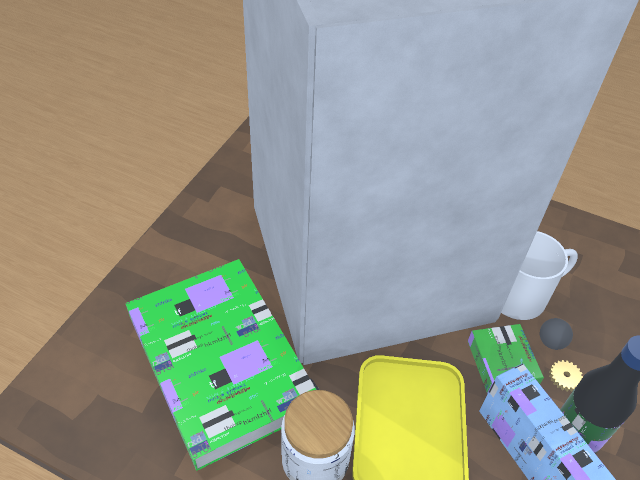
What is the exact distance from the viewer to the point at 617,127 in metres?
2.608

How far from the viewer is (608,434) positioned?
28.80 inches

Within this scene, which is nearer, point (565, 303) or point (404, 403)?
point (404, 403)

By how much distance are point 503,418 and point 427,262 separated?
0.696 feet

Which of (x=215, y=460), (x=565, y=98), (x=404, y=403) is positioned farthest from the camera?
(x=404, y=403)

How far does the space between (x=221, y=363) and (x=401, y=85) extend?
44.6 cm

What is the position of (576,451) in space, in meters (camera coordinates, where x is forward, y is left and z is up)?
(0.722, -0.280, -0.231)

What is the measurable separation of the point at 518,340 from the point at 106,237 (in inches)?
62.57

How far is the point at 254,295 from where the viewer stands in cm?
91.1

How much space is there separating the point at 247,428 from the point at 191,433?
2.59 inches

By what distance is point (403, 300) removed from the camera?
827 millimetres

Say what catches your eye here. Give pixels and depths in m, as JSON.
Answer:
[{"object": "book", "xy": [218, 360], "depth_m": 0.844}, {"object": "box", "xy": [502, 352], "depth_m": 0.874}]

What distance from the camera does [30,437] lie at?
2.640 feet

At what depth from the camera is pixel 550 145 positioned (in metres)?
0.676

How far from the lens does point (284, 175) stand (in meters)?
0.727

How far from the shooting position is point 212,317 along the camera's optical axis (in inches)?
34.86

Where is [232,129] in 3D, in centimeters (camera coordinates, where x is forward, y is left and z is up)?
(251.2, 33.2, 41.9)

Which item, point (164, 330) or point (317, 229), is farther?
point (164, 330)
